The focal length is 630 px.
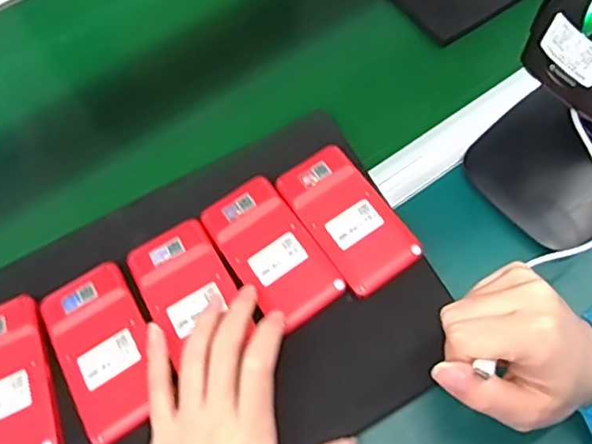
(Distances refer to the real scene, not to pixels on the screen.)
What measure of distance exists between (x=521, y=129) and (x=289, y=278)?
0.228 m

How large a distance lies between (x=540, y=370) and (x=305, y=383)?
172 millimetres

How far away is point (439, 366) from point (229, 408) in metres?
0.141

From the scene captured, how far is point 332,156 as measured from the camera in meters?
0.513

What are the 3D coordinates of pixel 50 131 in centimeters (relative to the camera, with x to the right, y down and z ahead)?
(-97.2, -37.6, 256.9)

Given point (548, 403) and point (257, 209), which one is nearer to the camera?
point (548, 403)

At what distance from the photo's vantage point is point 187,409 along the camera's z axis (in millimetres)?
422

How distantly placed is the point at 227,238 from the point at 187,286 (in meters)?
0.047

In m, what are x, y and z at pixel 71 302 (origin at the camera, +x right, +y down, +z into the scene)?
(-0.164, 0.057, 0.493)

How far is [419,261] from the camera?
0.478 meters

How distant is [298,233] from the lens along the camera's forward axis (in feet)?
1.620

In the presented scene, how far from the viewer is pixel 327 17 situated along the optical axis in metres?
1.045

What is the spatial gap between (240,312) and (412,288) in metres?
0.130

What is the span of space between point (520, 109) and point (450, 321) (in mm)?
230

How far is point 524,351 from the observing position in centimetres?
34.1

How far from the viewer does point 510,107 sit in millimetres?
509

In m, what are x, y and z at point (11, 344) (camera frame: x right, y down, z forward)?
(-0.204, 0.086, 0.490)

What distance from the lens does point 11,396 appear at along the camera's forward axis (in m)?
0.472

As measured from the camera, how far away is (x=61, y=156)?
2.612 meters
